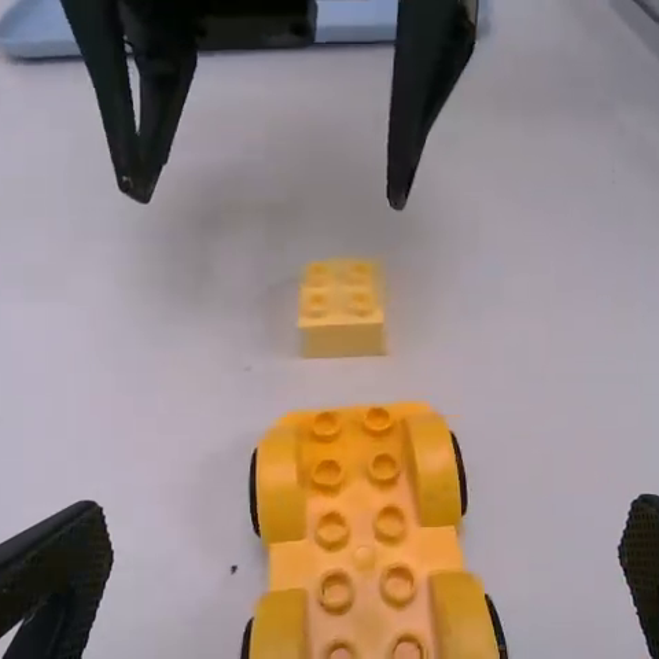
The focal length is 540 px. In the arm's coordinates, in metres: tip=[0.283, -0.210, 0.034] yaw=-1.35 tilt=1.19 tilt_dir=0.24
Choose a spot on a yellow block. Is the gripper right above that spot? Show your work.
Yellow block: at (342, 309)
Spot straight below the gripper: (381, 611)
Offset right in the picture ≈ -0.012 m
Offset up in the picture ≈ 0.107 m
Picture right, in the arm's axes = (cos(yaw), sin(yaw)) = (cos(-1.35), sin(-1.35)) = (0.219, -0.976)
Picture up, in the arm's axes = (-sin(yaw), cos(yaw)) = (0.976, 0.219)
Move = offset right × picture right + offset up × picture up = -0.012 × (0.219, -0.976) + 0.107 × (0.976, 0.219) = (0.102, 0.035) m
Target = tip + move = (0.283, -0.210) + (0.102, 0.035) = (0.385, -0.175) m
Length of the move = √(0.102² + 0.035²) = 0.108 m
Lined up (within 0.02 m)? 0.108 ≥ 0.02, so no
